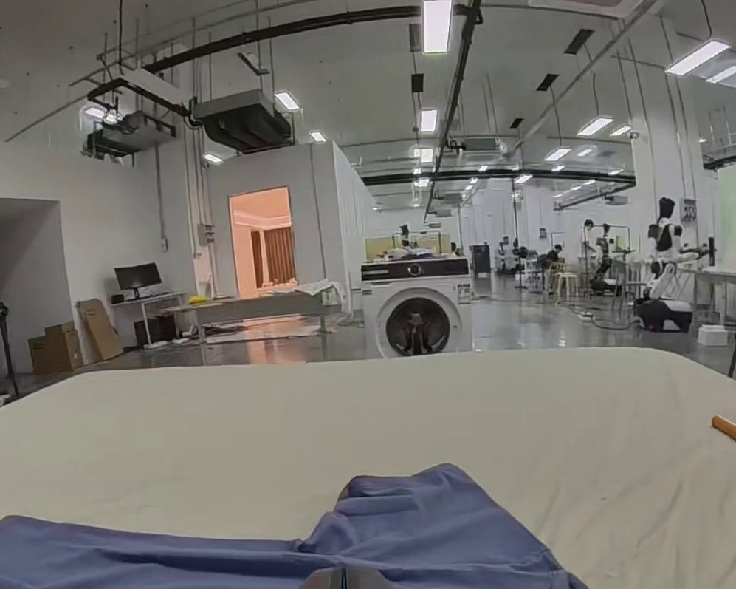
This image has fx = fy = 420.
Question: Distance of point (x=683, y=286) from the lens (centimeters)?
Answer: 448.1 centimeters or so.

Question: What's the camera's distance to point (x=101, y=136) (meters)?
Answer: The depth is 5.498 meters.

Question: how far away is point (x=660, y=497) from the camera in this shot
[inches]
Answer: Maybe 14.2 inches.

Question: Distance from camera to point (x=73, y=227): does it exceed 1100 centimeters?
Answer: Nope.

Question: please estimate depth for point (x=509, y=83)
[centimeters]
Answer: 881.0 centimeters from the camera.

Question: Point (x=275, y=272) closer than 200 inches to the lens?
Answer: Nope.

